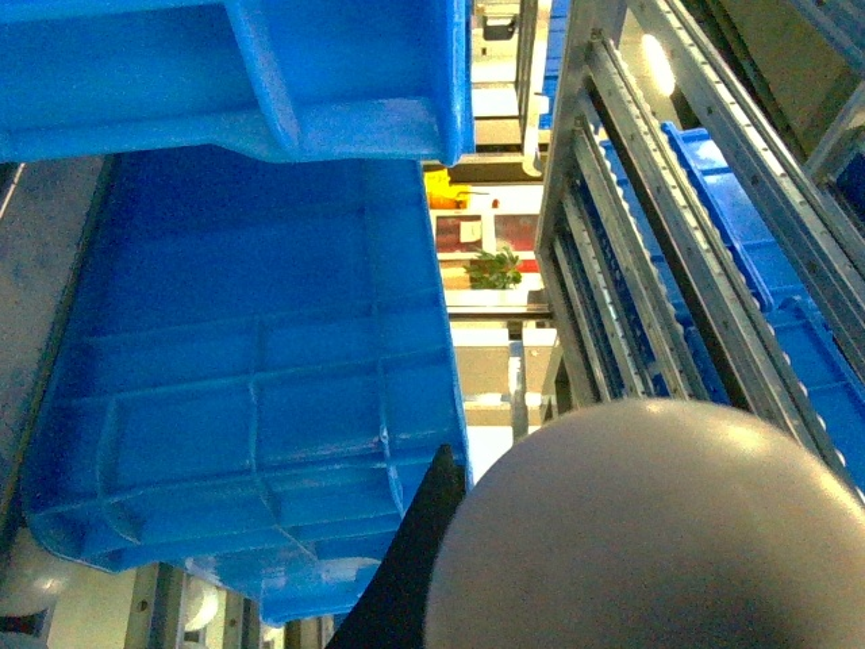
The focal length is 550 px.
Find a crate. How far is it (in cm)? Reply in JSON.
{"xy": [253, 399], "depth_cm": 20.7}
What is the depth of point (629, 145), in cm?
88.8
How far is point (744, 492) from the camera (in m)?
0.066
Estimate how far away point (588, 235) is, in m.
1.234
